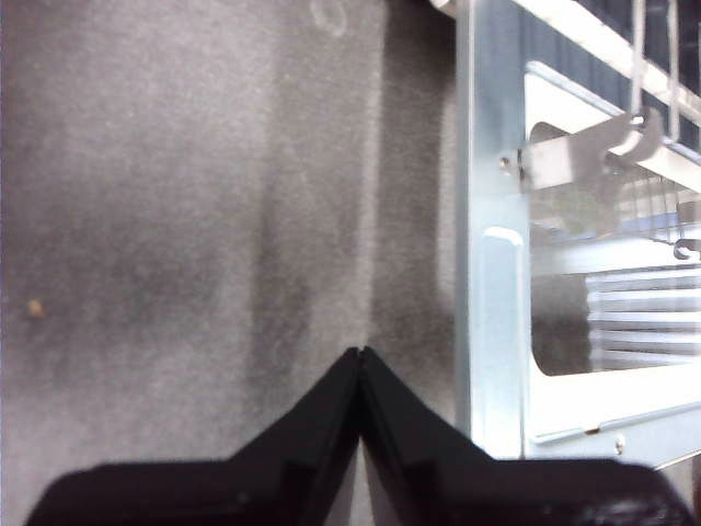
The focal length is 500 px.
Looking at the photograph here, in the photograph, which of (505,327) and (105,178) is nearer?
(105,178)

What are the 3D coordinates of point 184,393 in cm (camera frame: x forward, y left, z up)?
(13.6, 4.8, -3.6)

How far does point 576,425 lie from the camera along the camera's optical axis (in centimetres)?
17.8

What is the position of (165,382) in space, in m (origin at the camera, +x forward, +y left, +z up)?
(0.133, 0.052, -0.032)

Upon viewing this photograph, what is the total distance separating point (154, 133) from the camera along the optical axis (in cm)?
13.4

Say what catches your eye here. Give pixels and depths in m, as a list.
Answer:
- table (164,218): 0.135 m

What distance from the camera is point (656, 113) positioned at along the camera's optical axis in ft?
0.49

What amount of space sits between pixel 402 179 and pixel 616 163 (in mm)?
71

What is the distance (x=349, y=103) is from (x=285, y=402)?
10.3 cm

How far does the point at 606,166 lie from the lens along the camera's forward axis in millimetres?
150

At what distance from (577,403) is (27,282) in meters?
0.17

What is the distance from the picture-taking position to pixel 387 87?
0.18m

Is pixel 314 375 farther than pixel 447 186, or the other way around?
pixel 447 186

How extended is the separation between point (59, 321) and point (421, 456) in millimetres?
92

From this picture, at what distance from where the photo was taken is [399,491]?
7.5cm

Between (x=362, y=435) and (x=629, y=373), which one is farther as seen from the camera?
(x=629, y=373)

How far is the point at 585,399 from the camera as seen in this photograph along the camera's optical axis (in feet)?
0.60

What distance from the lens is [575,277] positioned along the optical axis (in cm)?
25.5
